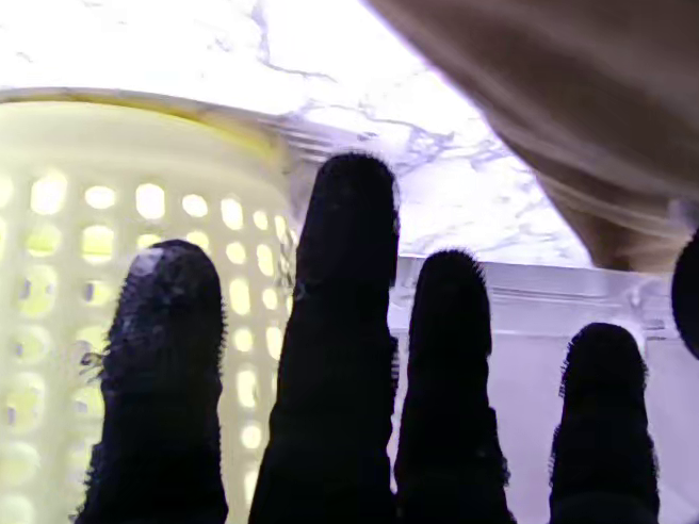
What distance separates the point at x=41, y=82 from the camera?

The camera is 22.9 centimeters from the point at x=41, y=82.

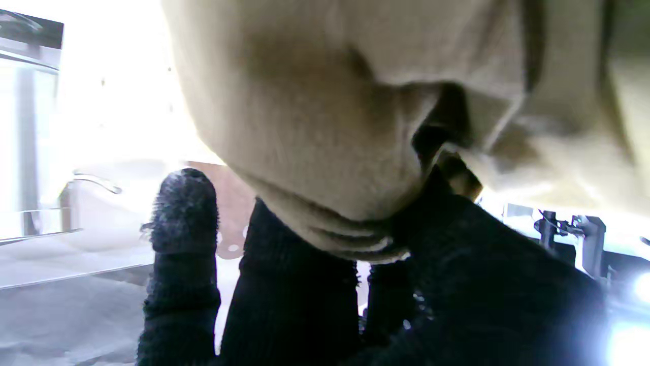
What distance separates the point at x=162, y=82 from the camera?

The camera is 23.5 centimeters from the point at x=162, y=82.

